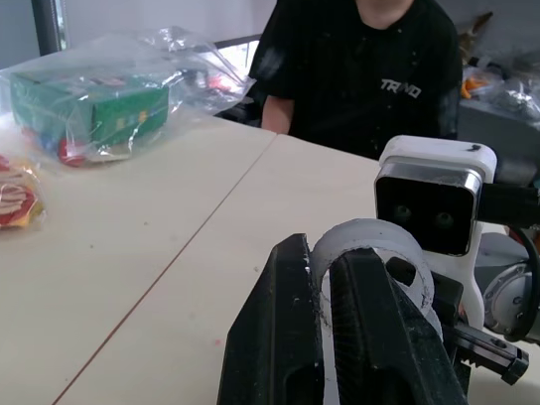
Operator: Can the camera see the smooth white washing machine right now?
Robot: Nope
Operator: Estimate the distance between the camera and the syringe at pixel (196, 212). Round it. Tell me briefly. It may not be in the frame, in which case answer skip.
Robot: skip
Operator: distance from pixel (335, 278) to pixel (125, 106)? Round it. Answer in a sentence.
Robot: Measured point to point, pixel (335, 278) and pixel (125, 106) are 0.50 m apart.
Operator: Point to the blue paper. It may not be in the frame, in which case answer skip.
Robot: skip
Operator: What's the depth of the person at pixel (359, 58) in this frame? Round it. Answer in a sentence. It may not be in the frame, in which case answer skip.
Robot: Relative to the camera, the person at pixel (359, 58) sits at a depth of 0.87 m.
